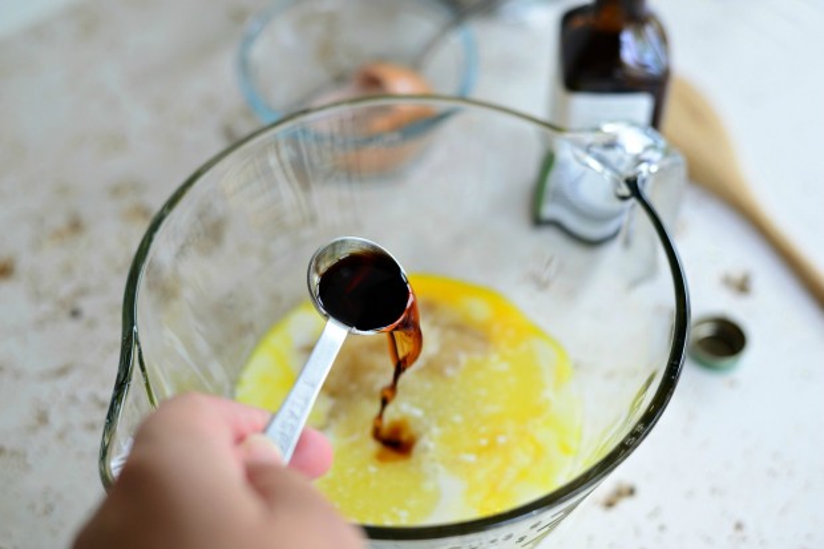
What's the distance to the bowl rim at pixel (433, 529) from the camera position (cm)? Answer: approximately 42.4cm
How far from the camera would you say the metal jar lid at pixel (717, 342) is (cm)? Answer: approximately 58.2cm
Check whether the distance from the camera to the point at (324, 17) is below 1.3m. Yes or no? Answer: yes
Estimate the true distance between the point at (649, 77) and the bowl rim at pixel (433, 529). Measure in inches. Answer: approximately 9.0in
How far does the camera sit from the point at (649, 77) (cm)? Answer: approximately 56.6cm
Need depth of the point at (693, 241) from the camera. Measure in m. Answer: approximately 0.616m
